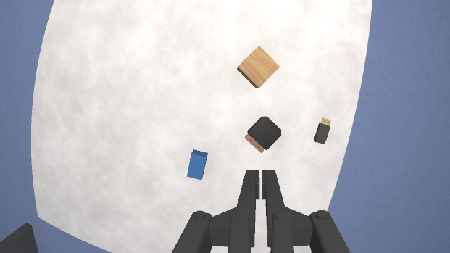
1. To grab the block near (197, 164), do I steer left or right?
left
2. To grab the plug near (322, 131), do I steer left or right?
right
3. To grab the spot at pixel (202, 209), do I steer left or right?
left
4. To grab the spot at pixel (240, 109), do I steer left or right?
left
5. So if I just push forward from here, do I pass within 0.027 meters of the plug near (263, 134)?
no
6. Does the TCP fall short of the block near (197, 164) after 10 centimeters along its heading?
yes
